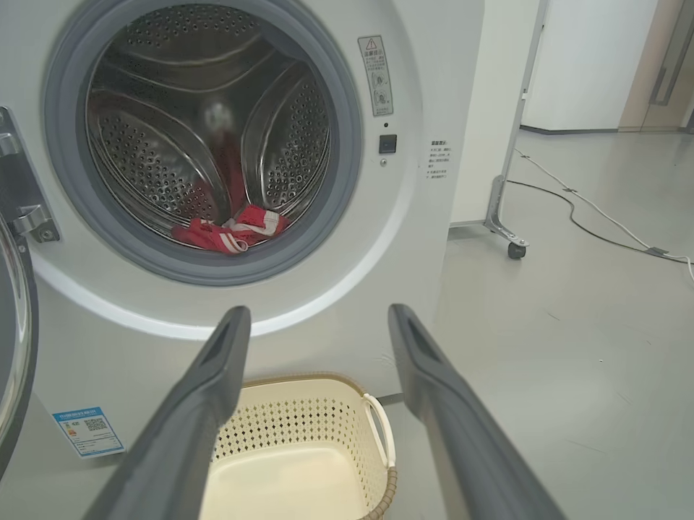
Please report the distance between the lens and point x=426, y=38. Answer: Roughly 37.5 centimetres.
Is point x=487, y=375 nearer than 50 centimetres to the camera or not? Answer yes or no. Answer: No.
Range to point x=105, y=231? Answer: It's 37.8 centimetres away.
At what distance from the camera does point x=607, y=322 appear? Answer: Looks like 92.9 centimetres.
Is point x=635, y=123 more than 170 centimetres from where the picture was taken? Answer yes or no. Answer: Yes.
